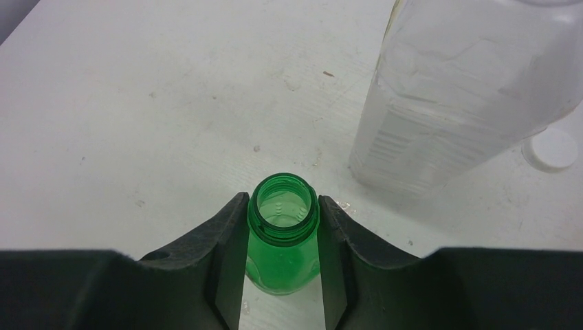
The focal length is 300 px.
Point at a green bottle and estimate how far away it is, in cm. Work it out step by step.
Location: (282, 268)
Edge pixels: (249, 234), (315, 234)
Apparent span = 315 - 249 = 66 px
Actual span ≈ 2.7 cm
Depth = focal length * actual span / apparent span = 300 * 2.7 / 66 = 12.3 cm
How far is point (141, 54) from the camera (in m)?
0.346
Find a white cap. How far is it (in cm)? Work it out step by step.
Location: (549, 149)
Edge pixels: (529, 163), (572, 139)
Apparent span = sqrt((572 - 529)^2 + (163 - 139)^2) = 49 px
Actual span ≈ 4.3 cm
Depth = focal length * actual span / apparent span = 300 * 4.3 / 49 = 26.3 cm
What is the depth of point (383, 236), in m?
0.263
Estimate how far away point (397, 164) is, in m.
0.210
